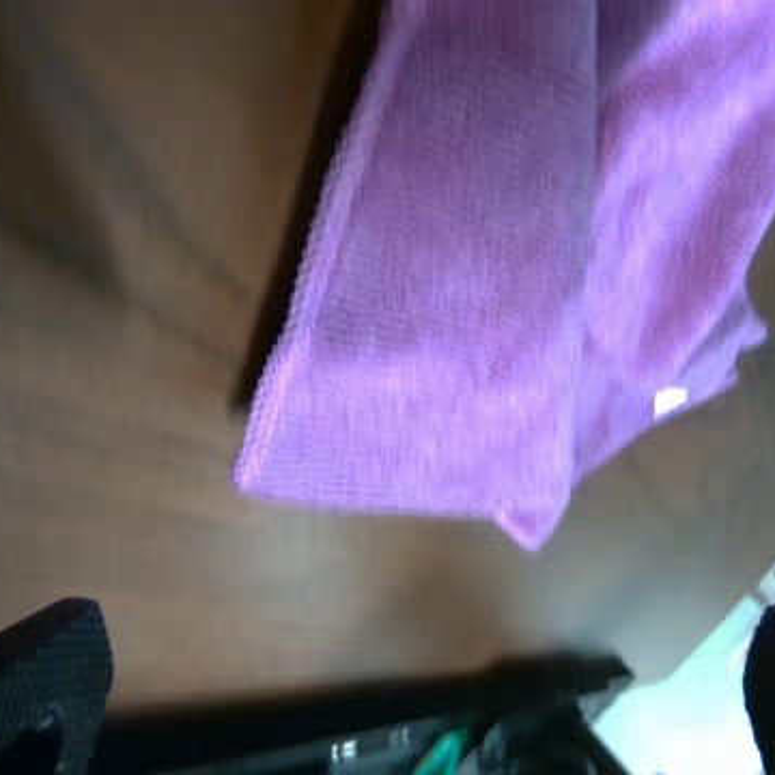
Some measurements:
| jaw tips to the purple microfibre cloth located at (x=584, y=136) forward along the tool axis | 2.4 inches |
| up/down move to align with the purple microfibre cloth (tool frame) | up by 2.3 inches |
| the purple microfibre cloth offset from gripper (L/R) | right by 1.2 inches |
